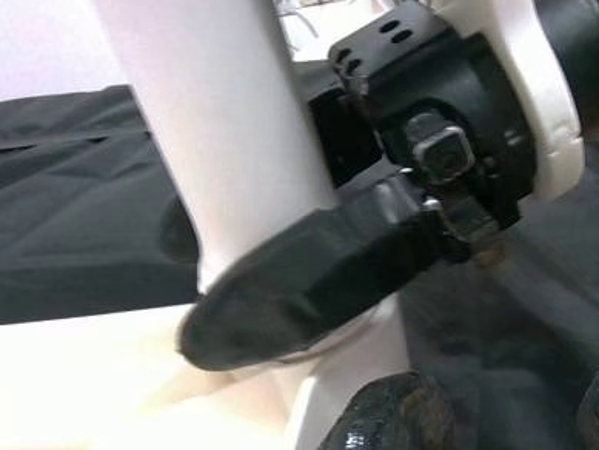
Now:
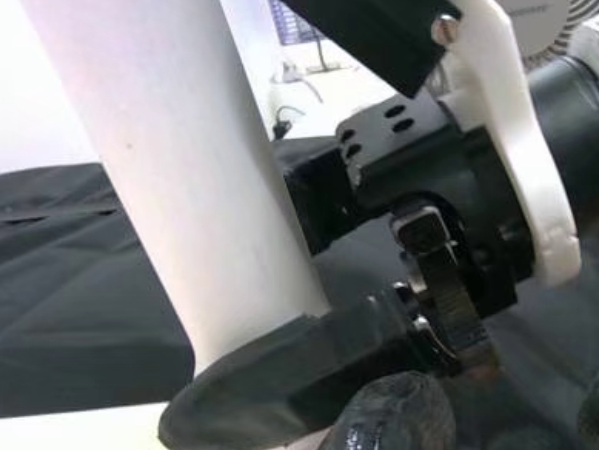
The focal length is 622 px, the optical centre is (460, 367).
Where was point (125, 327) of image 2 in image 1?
[121, 249]
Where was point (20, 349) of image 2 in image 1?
[16, 272]
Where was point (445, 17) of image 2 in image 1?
out of view
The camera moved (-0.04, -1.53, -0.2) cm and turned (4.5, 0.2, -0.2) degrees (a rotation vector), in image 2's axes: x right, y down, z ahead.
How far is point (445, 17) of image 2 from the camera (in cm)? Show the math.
Match in image 1: out of view, so can't triangulate
Depth by eye ≈ 11.2 cm
